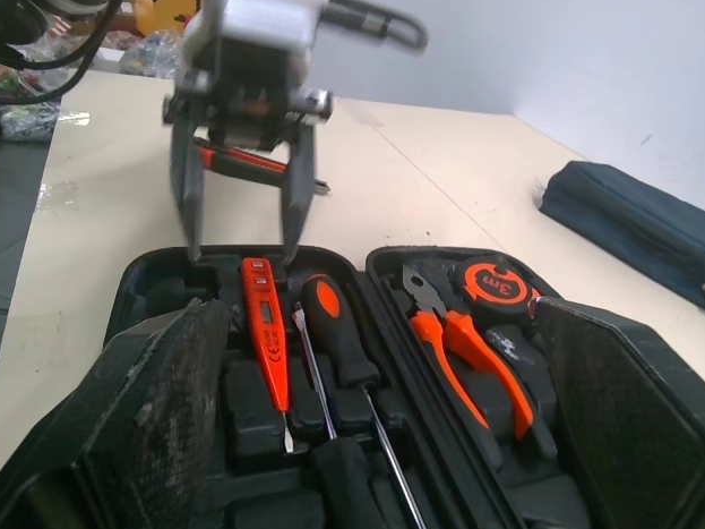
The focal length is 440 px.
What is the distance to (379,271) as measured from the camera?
12.69 inches

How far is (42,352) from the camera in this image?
0.229 metres

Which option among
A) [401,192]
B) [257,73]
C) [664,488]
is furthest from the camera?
[401,192]

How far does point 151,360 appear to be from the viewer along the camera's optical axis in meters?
0.065

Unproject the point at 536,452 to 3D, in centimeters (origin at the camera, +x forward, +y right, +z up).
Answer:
(22.6, 9.4, -9.6)

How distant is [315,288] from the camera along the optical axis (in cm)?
27.8

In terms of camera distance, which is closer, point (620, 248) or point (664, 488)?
point (664, 488)

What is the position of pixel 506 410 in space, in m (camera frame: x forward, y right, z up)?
(0.239, 0.083, -0.079)

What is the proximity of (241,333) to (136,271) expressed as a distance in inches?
2.83

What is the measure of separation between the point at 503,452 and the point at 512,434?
12mm

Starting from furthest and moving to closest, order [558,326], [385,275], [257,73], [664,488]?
[385,275] > [257,73] > [558,326] > [664,488]

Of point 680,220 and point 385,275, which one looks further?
point 680,220

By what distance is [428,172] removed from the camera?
0.557 metres

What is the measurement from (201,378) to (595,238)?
51.8 centimetres

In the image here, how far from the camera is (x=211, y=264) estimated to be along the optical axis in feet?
0.925

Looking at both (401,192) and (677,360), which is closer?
(677,360)

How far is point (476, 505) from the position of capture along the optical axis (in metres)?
0.186

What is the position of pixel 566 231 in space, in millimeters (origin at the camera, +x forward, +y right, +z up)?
(514, 247, 38)

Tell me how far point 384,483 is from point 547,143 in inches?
29.66

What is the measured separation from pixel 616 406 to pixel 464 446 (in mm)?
152

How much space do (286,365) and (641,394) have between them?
0.186 meters

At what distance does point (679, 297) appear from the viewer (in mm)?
446

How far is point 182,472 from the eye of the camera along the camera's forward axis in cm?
6.9
